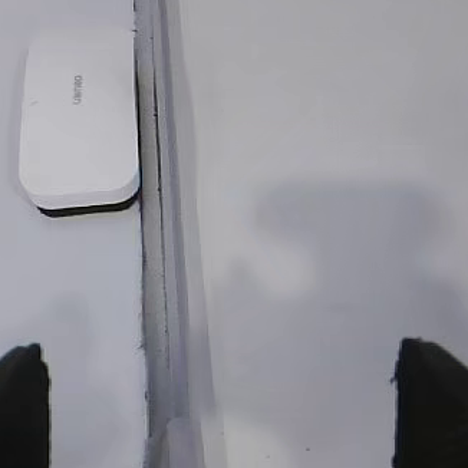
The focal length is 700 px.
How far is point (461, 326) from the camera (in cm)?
34.6
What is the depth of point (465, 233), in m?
0.379
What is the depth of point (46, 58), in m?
0.413
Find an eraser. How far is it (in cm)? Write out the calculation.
Position in the image: (78, 121)
Opposite edges: (20, 120), (137, 120)
Span in the image = 137 - 20 = 117 px
True span ≈ 6.3 cm
Depth = focal length * true span / span in the image = 700 * 6.3 / 117 = 37.7 cm
